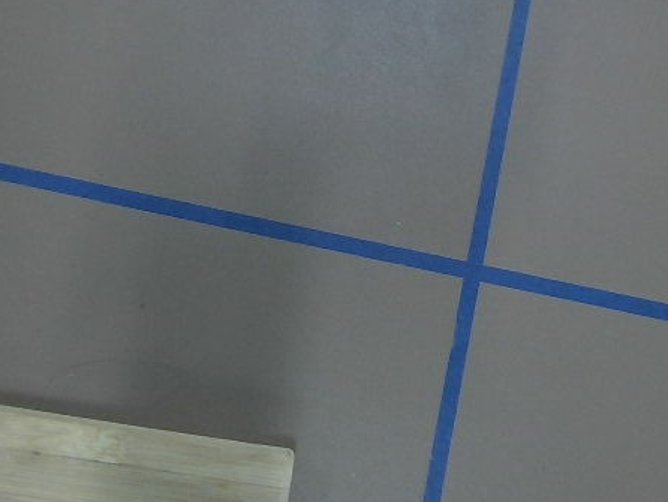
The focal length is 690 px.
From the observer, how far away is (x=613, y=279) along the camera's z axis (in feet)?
1.343

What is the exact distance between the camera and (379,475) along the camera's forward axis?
401mm

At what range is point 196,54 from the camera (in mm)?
428

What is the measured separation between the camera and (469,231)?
414 millimetres

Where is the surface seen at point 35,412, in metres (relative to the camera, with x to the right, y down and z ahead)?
(-0.165, 0.089, 0.392)

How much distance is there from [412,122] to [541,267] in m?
0.117

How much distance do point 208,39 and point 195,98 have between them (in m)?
0.039

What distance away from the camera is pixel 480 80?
0.423 meters

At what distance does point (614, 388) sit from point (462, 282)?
10.8cm

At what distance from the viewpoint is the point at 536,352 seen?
0.406 meters

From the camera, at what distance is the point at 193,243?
1.366 ft

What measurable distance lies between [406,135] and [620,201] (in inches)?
5.36

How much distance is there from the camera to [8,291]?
41.6 cm

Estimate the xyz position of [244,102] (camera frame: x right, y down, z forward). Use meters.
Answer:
(-0.055, -0.092, 0.424)

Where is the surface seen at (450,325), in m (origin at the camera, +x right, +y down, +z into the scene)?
(0.069, 0.044, 0.409)

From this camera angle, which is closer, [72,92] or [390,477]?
[390,477]

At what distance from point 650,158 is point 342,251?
0.198m

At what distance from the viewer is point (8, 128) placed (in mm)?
426

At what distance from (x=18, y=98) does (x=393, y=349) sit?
0.276 m
